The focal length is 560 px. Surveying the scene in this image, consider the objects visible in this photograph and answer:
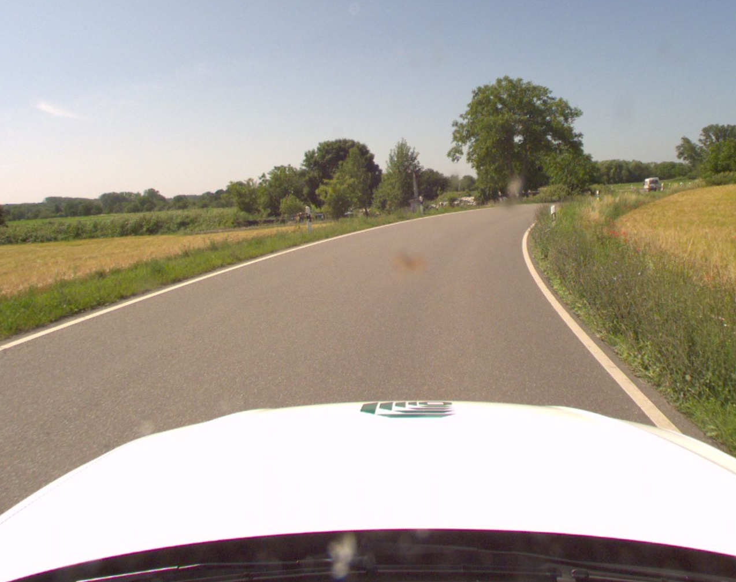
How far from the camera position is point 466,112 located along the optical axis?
50244mm

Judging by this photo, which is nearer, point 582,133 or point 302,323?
point 302,323

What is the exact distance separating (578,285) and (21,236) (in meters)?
74.2

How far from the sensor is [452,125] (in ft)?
171

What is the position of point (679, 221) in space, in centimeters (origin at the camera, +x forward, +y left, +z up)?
(2335, -1349, 291)

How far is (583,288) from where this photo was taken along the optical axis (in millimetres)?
7092

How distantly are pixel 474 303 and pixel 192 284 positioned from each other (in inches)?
183

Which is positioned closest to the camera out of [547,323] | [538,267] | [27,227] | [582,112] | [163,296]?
[547,323]

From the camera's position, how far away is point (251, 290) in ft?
29.0

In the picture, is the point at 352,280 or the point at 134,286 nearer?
the point at 134,286

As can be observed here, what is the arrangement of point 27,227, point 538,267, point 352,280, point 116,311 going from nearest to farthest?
point 116,311
point 352,280
point 538,267
point 27,227

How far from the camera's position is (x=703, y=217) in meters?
25.3

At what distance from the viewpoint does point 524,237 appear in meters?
16.9

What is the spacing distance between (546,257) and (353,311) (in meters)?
5.20

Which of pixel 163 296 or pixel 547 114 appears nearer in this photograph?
pixel 163 296

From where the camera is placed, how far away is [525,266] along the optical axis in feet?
35.9

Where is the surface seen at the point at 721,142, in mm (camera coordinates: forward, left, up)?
(74289, -50203, 20326)

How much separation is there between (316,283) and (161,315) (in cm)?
279

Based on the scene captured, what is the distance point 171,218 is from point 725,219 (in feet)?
195

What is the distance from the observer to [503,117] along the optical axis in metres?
44.8

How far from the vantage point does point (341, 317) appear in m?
6.95

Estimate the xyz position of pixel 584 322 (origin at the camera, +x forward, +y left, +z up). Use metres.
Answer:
(6.52, -2.52, -0.35)

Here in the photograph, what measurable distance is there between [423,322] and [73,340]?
3.72 metres
